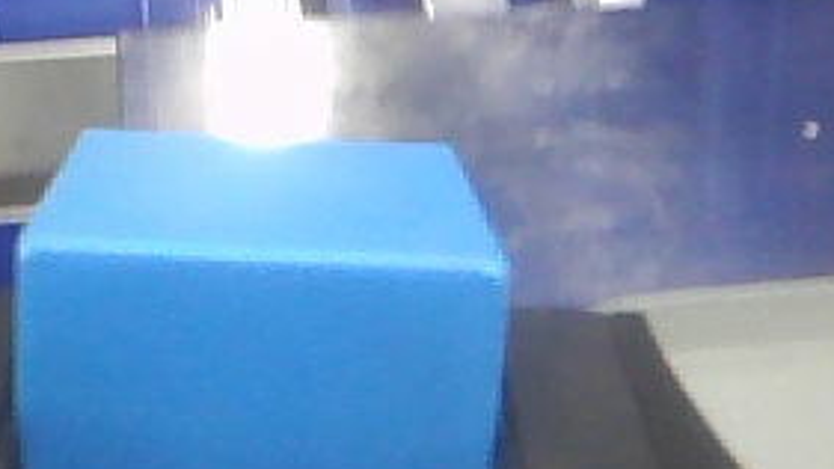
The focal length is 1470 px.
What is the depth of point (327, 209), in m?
0.111
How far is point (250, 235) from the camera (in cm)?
10.4
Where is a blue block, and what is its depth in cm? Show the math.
Pixel: (262, 330)
Edge pixels: (19, 403), (496, 425)
Apparent size = sqrt((496 - 19)**2 + (425 - 403)**2) = 478 px
Actual size ~ 3.4 cm
Depth = focal length * actual size / apparent size = 1470 * 3.4 / 478 = 10.5 cm
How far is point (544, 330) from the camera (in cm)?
11.7
